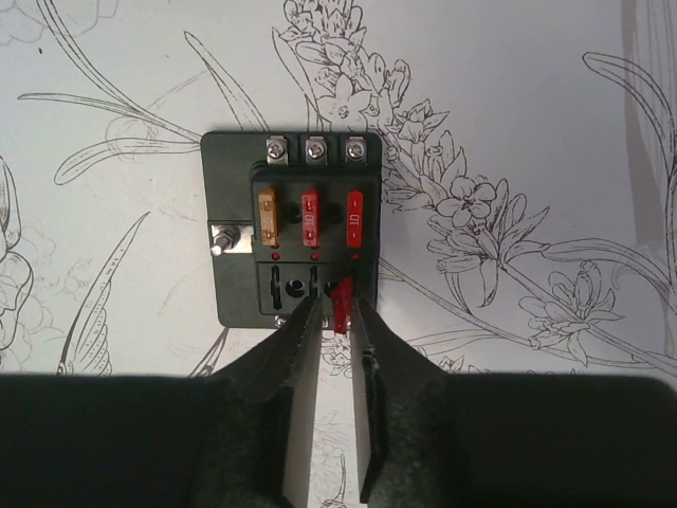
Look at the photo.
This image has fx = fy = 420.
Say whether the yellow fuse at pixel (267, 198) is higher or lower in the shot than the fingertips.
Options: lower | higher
higher

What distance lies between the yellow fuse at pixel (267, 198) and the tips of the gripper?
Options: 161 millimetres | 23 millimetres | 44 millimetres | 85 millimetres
44 millimetres

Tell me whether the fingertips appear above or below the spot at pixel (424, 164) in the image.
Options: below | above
below

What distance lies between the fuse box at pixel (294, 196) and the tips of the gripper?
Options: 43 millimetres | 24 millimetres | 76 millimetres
43 millimetres

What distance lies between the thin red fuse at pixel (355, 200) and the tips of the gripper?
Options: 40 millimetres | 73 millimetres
40 millimetres

